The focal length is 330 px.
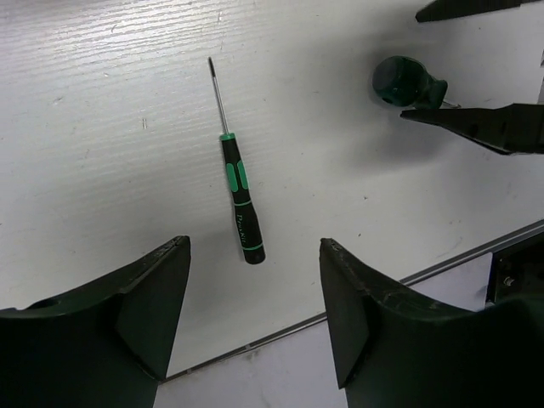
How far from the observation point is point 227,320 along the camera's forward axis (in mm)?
282

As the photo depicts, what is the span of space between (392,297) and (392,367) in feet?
0.07

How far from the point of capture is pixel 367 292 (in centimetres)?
8.4

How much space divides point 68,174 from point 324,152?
181 mm

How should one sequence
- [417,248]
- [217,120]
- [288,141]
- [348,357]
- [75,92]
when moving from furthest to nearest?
[417,248] > [288,141] > [217,120] > [75,92] > [348,357]

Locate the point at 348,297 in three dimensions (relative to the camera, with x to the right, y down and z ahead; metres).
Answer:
(0.024, 0.026, 0.096)

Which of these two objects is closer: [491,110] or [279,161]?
[491,110]

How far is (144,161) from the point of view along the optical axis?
0.22 metres

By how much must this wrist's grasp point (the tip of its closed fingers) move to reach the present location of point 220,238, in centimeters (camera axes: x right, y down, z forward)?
(-2.9, 0.7, 10.7)

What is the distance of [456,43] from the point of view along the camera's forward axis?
275 mm

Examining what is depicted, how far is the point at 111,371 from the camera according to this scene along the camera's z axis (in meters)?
0.08

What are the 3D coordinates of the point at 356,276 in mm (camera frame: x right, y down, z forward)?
(26, 20, 97)

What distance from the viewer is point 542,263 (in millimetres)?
391

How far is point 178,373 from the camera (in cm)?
28.3

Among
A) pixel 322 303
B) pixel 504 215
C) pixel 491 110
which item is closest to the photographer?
pixel 491 110

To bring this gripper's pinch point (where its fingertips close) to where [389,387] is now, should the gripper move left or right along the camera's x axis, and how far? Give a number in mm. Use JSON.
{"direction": "right", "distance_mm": 31}

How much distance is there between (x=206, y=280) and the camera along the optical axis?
26.3 cm

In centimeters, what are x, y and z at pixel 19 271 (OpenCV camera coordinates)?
(-16.1, 4.2, 21.5)

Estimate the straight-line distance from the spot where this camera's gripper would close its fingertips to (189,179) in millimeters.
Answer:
104

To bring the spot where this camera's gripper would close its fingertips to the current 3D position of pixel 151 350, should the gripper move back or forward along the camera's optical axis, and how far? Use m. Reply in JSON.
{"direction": "back", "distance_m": 0.047}

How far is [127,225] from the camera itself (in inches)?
9.04

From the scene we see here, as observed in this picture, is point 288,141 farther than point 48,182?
Yes

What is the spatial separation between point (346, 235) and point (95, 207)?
20.1 cm

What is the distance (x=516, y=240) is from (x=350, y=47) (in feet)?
1.01

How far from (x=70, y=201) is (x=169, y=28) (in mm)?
126

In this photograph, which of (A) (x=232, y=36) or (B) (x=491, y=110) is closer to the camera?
(B) (x=491, y=110)

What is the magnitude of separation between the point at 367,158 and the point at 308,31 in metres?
0.11
